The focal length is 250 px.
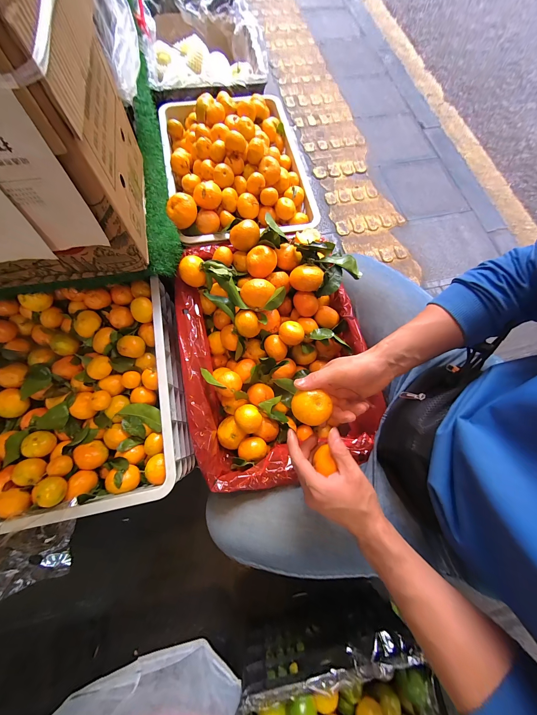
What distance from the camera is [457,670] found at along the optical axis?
246 mm

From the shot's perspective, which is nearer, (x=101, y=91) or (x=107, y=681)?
(x=101, y=91)

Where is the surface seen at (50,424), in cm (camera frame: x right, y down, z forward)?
(-40.3, 12.5, 46.7)

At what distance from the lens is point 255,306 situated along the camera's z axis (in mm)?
497

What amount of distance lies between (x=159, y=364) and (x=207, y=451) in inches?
7.31

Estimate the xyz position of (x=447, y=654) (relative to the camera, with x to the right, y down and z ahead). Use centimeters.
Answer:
(17.5, 29.1, 25.2)

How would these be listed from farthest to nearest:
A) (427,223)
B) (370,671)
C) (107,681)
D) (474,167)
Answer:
(474,167)
(427,223)
(107,681)
(370,671)

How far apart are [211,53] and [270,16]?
44.15 inches

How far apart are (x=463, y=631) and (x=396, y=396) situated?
28.9 cm

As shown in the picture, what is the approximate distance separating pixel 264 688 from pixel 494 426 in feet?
1.714

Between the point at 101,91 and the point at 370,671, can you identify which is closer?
the point at 101,91

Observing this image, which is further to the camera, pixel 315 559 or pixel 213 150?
pixel 213 150

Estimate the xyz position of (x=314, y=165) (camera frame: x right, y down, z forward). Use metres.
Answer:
(0.189, -0.795, 1.045)

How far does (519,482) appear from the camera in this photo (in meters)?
0.239

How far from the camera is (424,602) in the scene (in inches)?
10.55

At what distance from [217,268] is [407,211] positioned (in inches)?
35.55

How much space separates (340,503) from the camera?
308 mm

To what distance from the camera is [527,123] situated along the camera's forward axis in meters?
1.417

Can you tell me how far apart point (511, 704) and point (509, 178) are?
6.152 feet

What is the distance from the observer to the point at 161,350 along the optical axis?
496mm

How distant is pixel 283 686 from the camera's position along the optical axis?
0.406 m

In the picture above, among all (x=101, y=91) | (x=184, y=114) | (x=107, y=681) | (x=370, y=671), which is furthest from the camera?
(x=184, y=114)

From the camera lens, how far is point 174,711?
0.412 metres
